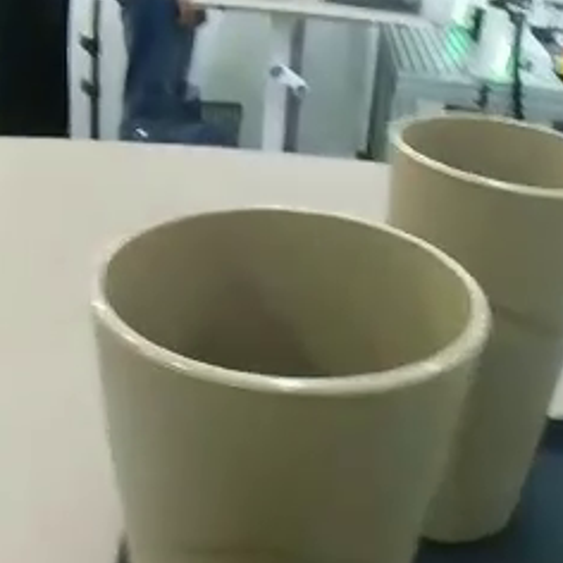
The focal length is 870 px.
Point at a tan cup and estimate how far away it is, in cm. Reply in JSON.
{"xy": [287, 354], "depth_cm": 23.2}
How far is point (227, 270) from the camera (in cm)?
21.7
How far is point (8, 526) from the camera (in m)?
0.330
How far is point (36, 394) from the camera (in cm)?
40.6
